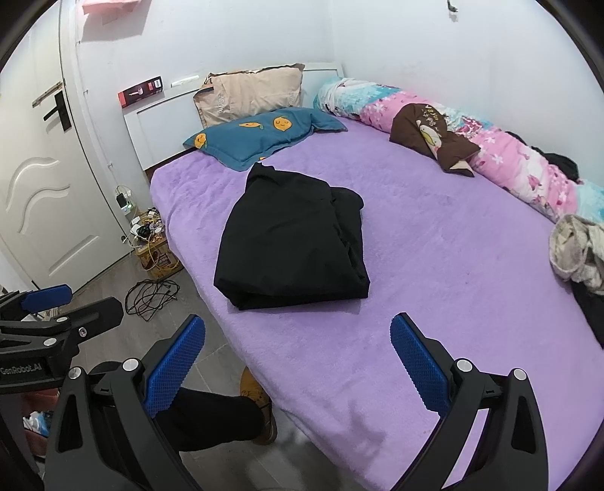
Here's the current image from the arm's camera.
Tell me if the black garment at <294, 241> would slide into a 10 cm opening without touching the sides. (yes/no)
No
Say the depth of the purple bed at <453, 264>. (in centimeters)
40.5 cm or so.
